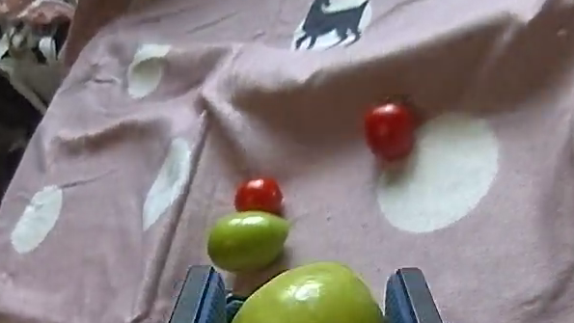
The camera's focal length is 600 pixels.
> Making a two-panel strip of the green fruit @ (248, 238) and the cherry tomato @ (393, 121) arranged as they are in the photo, which panel goes on the left, the cherry tomato @ (393, 121) or the green fruit @ (248, 238)? Format: JSON
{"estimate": "the green fruit"}
> If x-coordinates increased from the right edge toward the left edge, would the green fruit @ (248, 238) have a lower x-coordinate than the cherry tomato @ (393, 121)? Format: JSON
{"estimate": "no"}
